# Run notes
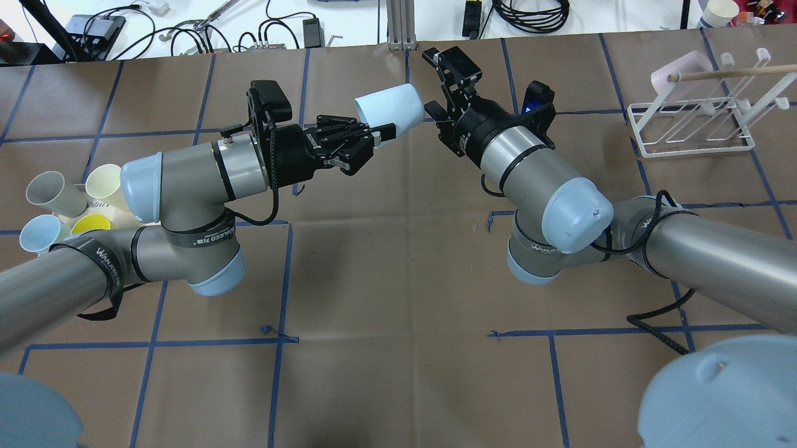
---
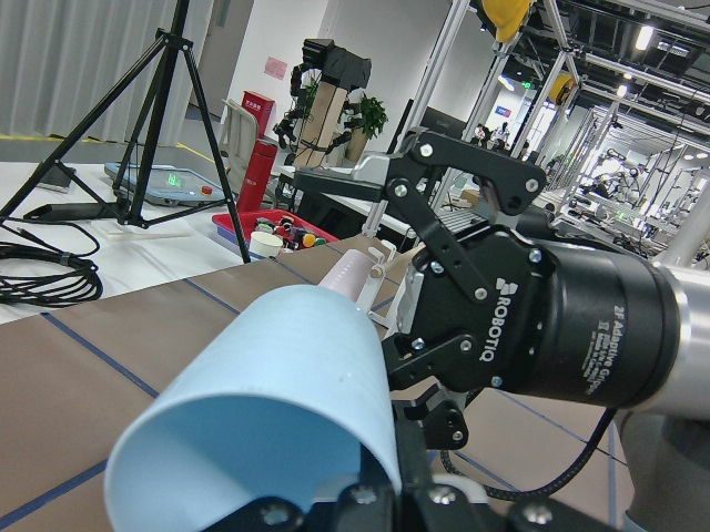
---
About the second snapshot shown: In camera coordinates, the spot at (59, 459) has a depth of 46.1cm.
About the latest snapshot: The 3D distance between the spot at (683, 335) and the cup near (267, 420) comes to 17.6cm.
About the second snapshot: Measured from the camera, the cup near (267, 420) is 16.9cm away.
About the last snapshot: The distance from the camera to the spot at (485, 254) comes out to 22.3cm.
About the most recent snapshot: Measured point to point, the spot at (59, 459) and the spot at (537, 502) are 48.3cm apart.
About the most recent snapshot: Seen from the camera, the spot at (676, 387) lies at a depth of 22.2cm.
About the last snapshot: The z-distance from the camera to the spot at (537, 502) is 10.7cm.
